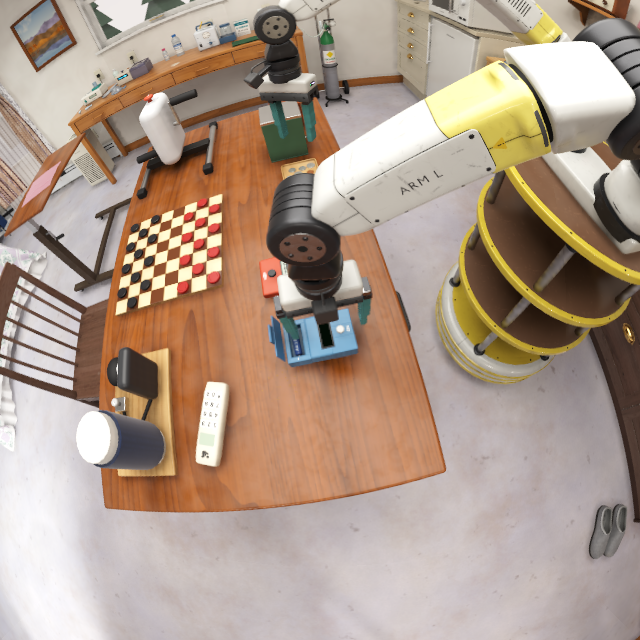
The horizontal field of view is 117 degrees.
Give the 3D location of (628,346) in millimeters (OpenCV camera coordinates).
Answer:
(1378, 118, 915)

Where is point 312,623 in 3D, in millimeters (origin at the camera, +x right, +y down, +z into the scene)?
(-31, 1255, 866)

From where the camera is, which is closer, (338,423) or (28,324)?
(338,423)

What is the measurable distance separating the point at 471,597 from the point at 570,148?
4.947 feet

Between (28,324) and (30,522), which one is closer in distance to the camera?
(30,522)

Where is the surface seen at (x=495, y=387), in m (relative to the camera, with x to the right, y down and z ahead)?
(0.763, 0.293, 1.197)

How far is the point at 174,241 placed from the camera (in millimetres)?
726

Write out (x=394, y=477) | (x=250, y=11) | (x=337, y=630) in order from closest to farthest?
1. (x=394, y=477)
2. (x=337, y=630)
3. (x=250, y=11)

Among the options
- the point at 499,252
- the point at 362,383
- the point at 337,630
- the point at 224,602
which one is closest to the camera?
the point at 362,383

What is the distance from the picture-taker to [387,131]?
0.696ft

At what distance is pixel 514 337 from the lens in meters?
0.838

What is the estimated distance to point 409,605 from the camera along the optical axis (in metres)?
0.860

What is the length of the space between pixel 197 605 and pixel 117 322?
1307 mm

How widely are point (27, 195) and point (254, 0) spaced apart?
214.3 centimetres

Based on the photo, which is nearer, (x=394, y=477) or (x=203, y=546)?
(x=394, y=477)

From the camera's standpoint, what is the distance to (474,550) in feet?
3.031

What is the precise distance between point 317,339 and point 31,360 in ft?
7.613

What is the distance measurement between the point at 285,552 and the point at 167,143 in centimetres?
153.1

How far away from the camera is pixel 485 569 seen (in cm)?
87.5

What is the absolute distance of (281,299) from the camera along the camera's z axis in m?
0.409

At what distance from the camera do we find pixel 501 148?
0.173 metres

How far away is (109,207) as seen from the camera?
197.4 cm

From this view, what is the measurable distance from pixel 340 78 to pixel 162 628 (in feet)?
13.479
